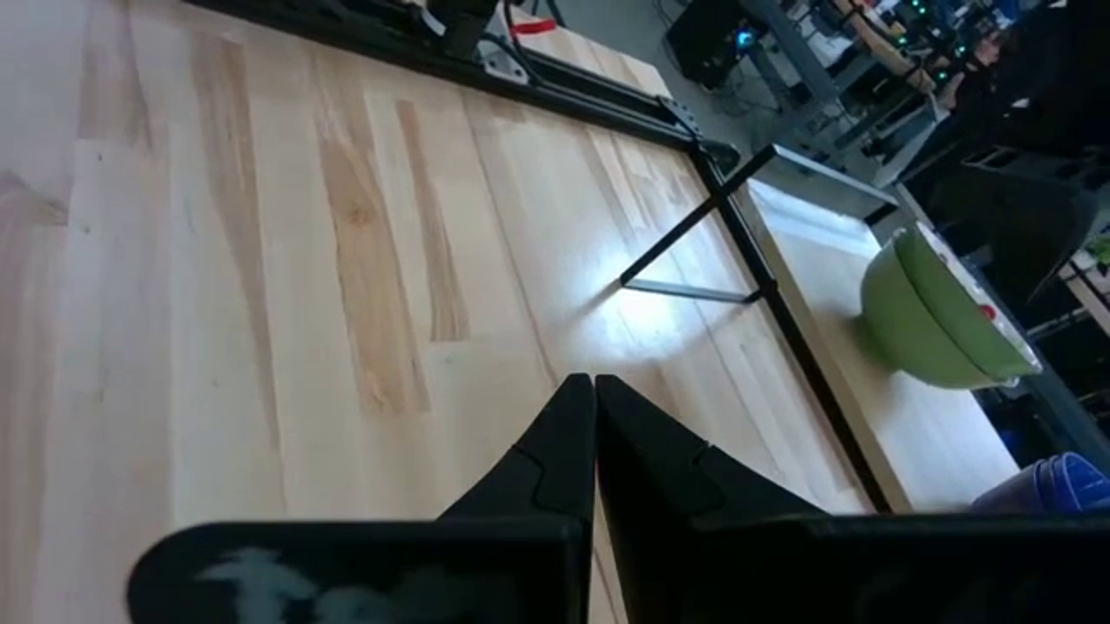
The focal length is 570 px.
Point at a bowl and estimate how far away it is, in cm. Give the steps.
Pixel: (965, 311)
Endpoints: (899, 232), (1020, 375)
Apparent span = √((1020 - 899)² + (375 - 232)²) = 187 px
Real span ≈ 10.6 cm
Depth = focal length · real span / apparent span = 570 · 10.6 / 187 = 32.3 cm
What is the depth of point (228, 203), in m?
0.340
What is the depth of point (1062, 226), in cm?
21.2
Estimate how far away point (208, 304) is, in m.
0.302
